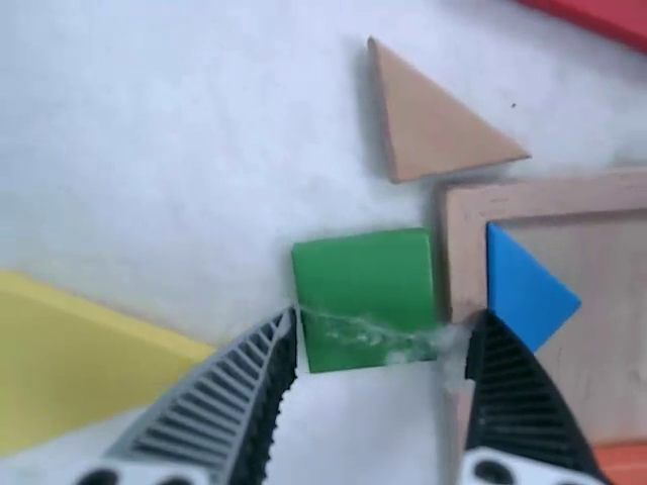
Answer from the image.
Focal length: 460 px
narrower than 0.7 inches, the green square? No.
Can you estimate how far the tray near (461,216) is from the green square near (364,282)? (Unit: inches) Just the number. 1.2
